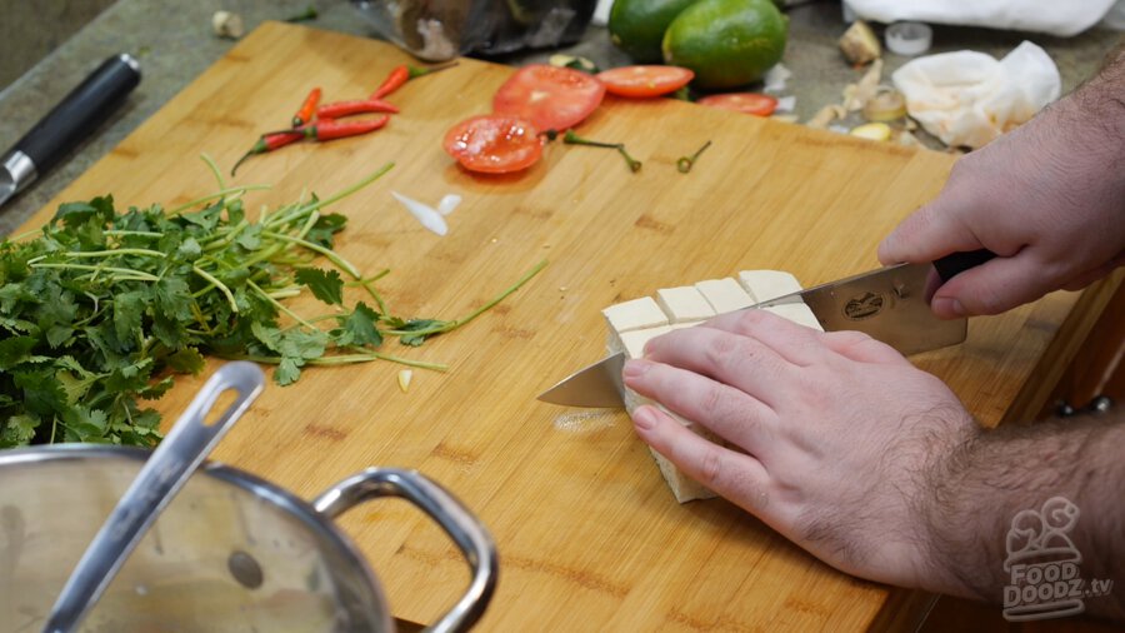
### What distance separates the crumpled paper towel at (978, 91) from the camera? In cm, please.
119.0

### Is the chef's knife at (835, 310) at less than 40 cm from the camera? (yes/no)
No.

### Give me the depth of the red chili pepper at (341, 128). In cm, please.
117.2

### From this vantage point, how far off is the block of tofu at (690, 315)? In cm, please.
97.8

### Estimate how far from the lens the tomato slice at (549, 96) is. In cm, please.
117.8

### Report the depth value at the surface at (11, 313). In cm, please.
98.7

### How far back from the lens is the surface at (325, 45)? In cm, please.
125.6

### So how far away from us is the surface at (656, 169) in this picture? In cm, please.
112.9

